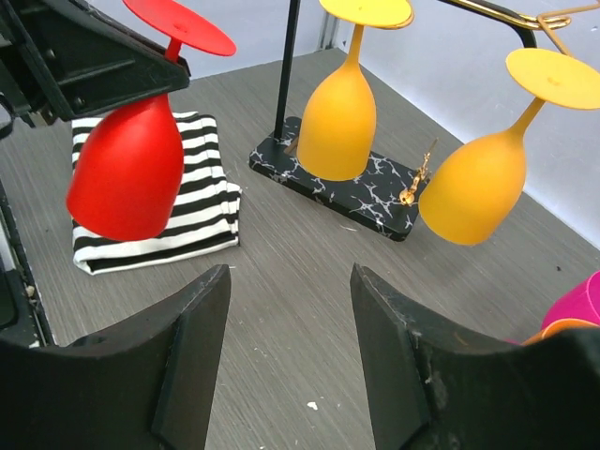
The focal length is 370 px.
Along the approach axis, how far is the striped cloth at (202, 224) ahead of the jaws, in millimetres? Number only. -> 227
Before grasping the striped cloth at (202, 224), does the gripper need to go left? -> Yes.
